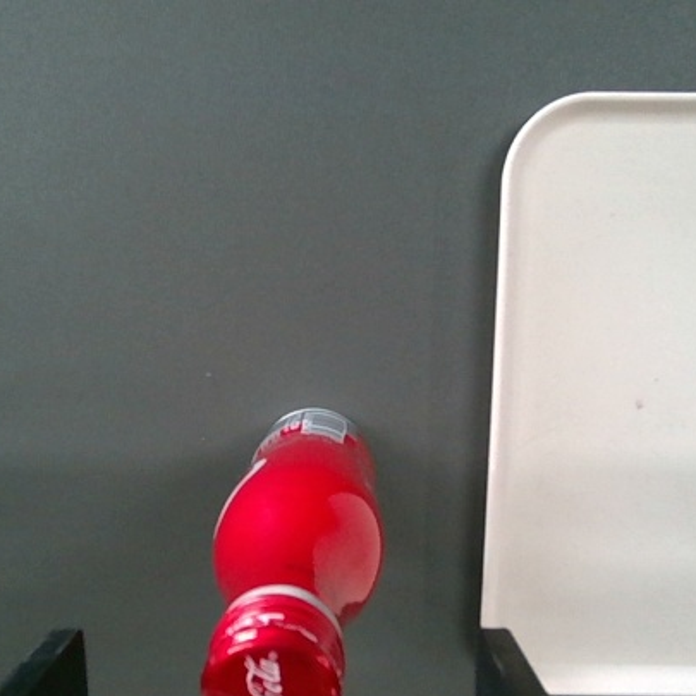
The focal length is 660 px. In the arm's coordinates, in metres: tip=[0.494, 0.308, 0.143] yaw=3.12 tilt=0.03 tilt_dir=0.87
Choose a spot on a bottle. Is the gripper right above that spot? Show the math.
Bottle: pixel (294, 550)
Going straight down, the gripper lands at: (273, 640)
Offset right in the image ≈ 0.004 m
Offset up in the image ≈ 0.015 m
Image right, in the arm's axes = (cos(yaw), sin(yaw)) = (cos(3.12), sin(3.12)) = (-1.000, 0.022)
Image up, in the arm's axes = (-sin(yaw), cos(yaw)) = (-0.022, -1.000)
Move = offset right × image right + offset up × image up = 0.004 × (-1.000, 0.022) + 0.015 × (-0.022, -1.000) = (-0.004, -0.015) m
Target = tip + move = (0.494, 0.308) + (-0.004, -0.015) = (0.490, 0.293) m
Length of the move = √((-0.004)² + (-0.015)²) = 0.016 m
Lined up (within 0.02 m)? 0.016 < 0.02, so yes
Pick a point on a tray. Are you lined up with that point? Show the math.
Tray: pixel (671, 378)
Going straight down, the gripper lands at: (273, 640)
Offset right in the image ≈ 0.168 m
Offset up in the image ≈ 0.044 m
Image right, in the arm's axes = (cos(yaw), sin(yaw)) = (cos(3.12), sin(3.12)) = (-1.000, 0.022)
Image up, in the arm's axes = (-sin(yaw), cos(yaw)) = (-0.022, -1.000)
Move = offset right × image right + offset up × image up = 0.168 × (-1.000, 0.022) + 0.044 × (-0.022, -1.000) = (-0.169, -0.040) m
Target = tip + move = (0.494, 0.308) + (-0.169, -0.040) = (0.325, 0.268) m
Length of the move = √((-0.169)² + (-0.040)²) = 0.174 m
Lined up (within 0.02 m)? 0.174 ≥ 0.02, so no
